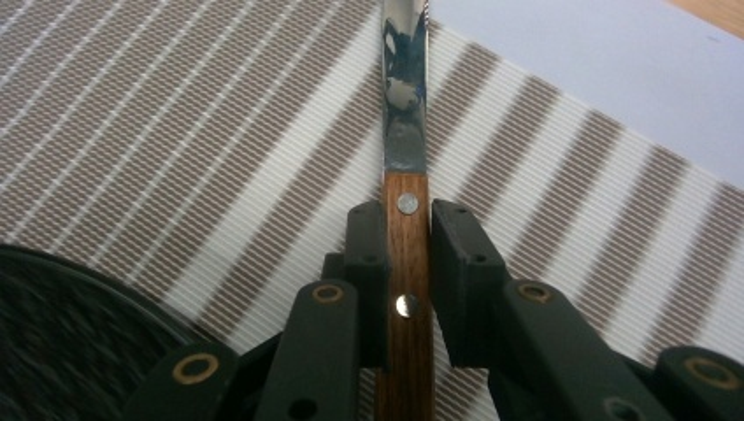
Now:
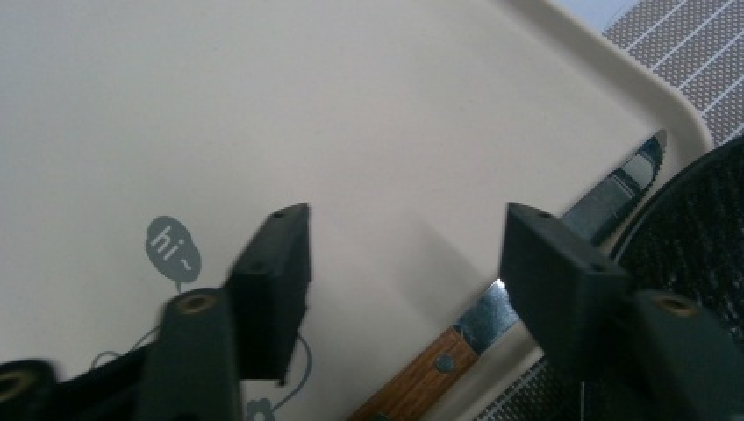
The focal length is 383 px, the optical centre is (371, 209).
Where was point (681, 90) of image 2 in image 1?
out of view
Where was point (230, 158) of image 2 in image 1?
out of view
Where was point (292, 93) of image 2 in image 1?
out of view
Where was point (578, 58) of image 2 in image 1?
out of view
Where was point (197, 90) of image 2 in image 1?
out of view
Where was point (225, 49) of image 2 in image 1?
out of view
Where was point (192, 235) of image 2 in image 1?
out of view
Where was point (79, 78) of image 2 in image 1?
out of view
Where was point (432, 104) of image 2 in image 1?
out of view
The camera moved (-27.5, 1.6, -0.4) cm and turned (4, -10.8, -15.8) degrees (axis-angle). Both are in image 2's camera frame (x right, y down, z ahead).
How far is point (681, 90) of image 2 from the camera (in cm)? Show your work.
Same point in image 1: out of view, so can't triangulate
Estimated depth ≈ 15.2 cm
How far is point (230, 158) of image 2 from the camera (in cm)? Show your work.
Same point in image 1: out of view, so can't triangulate
Estimated depth ≈ 16.4 cm
